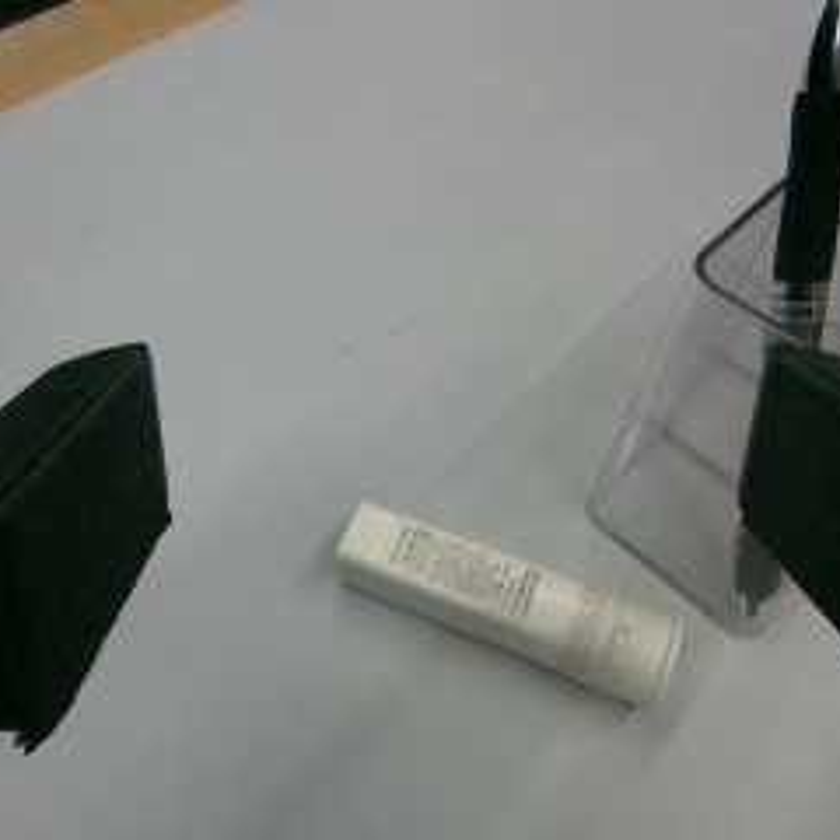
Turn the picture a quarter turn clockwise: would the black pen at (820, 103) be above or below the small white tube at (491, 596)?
below
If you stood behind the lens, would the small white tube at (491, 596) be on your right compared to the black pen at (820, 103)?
no
